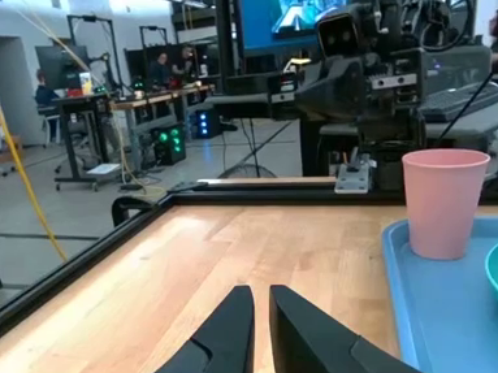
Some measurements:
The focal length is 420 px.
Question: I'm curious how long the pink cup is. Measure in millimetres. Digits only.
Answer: 123

